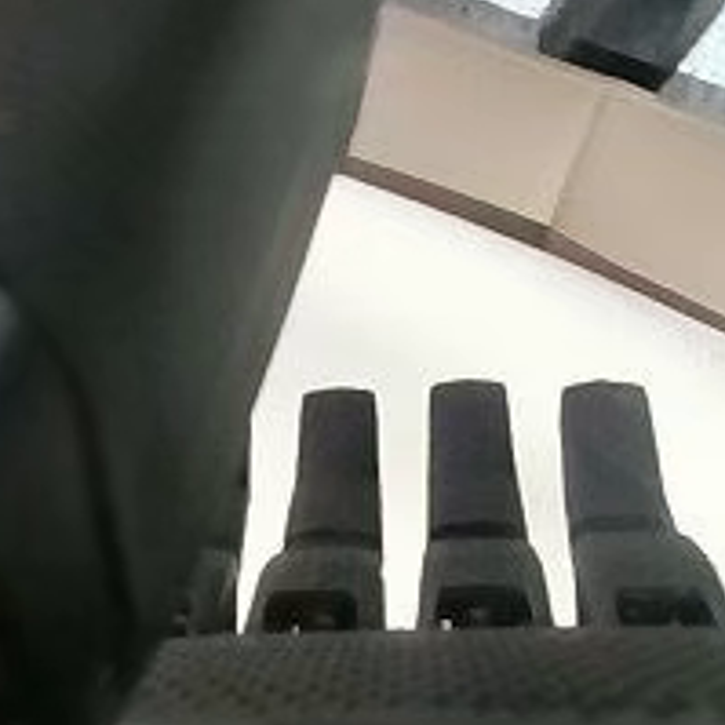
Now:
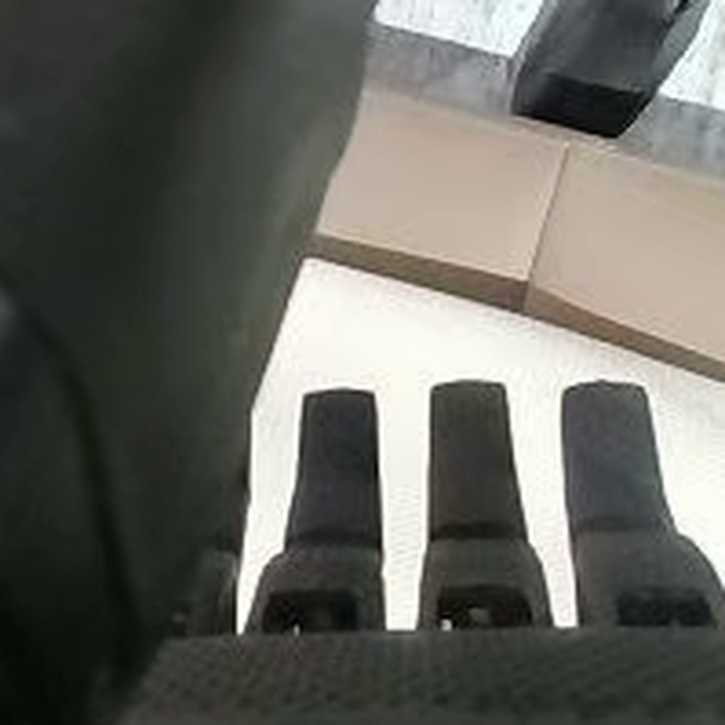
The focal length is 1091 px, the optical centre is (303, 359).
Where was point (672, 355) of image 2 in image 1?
[696, 312]
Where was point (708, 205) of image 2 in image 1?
out of view
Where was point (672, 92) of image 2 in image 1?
[702, 74]
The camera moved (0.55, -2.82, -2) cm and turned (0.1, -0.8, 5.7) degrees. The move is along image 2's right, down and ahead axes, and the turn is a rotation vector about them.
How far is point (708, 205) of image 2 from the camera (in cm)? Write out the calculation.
Same point in image 1: out of view, so can't triangulate
Estimated depth ≈ 41.9 cm
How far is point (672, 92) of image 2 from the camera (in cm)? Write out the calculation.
Same point in image 1: (702, 74)
Lens distortion: small
With the camera's turn undone = (702, 74) rotated by (-0.1, 0.8, -5.7) degrees = (689, 35)
Shift in y = 35 - 92 = -57 px
Pixels from centre = 35 - 359 = -324 px
Depth = (focal length · move down - pixels from centre · move ahead) / shift = (1091 · (-2.82) - (-324) · (-2)) / (-57) = (-3076.62 - 648) / (-57) = -3724.62 / (-57) = 65.3 cm
